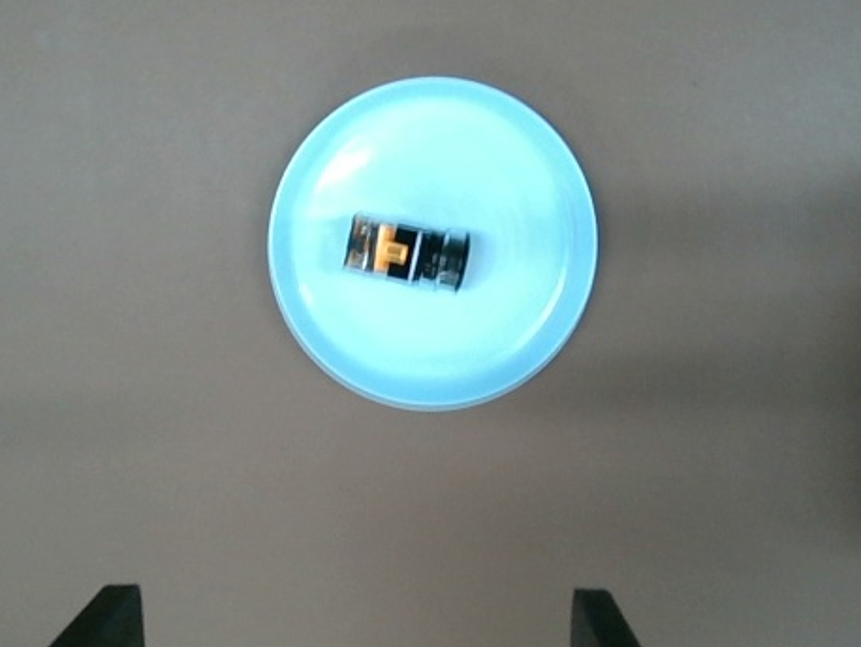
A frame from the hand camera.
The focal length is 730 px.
Report the depth value at the light blue plate. Roughly is fine. Spell it out.
=> forty-one centimetres
Please check if the light blue plate's width goes beyond 10 centimetres.
=> yes
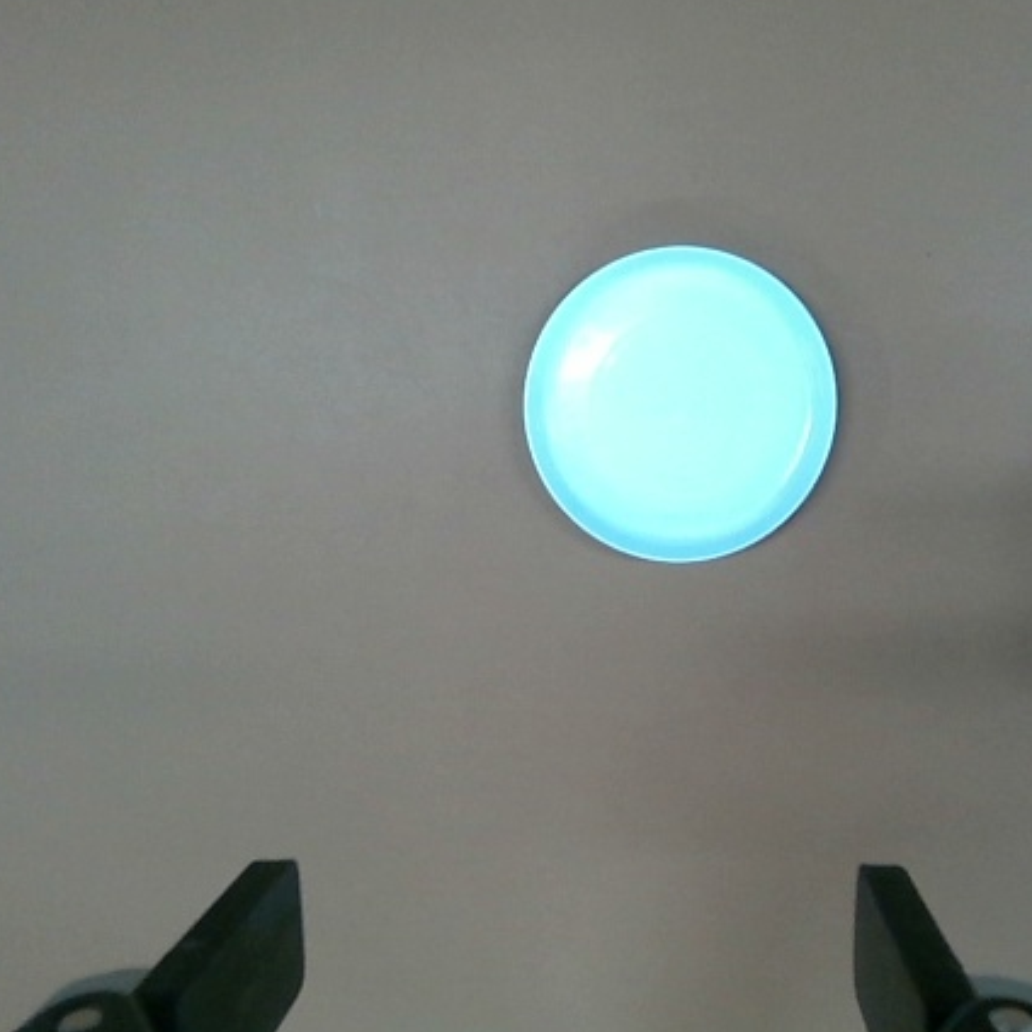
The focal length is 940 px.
Report the depth value at the light blue plate. Roughly is fine. Spell it out.
=> fifty-seven centimetres
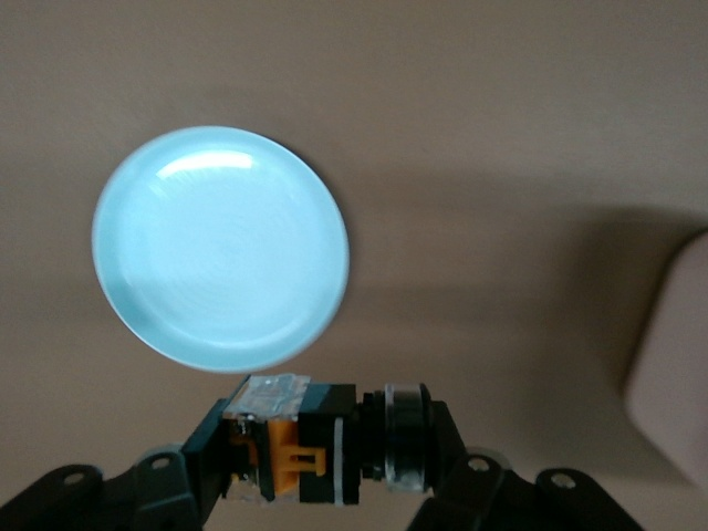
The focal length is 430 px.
Report the depth value at the light blue plate. Roughly is fine. Spell it out.
=> thirty-three centimetres
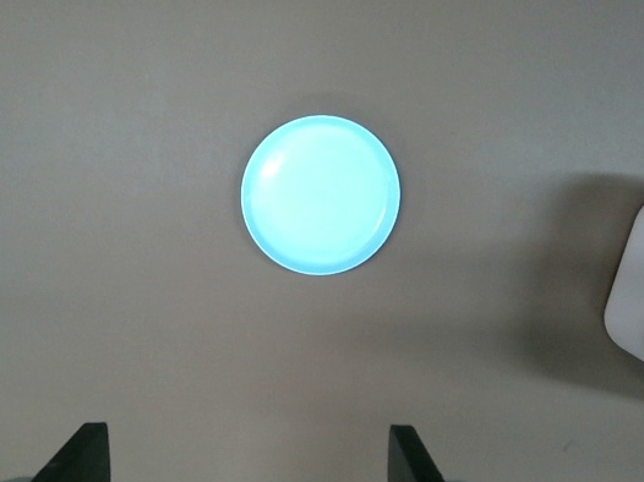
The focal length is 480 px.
Report the depth value at the light blue plate. Roughly is fine. Spell it out.
=> fifty-seven centimetres
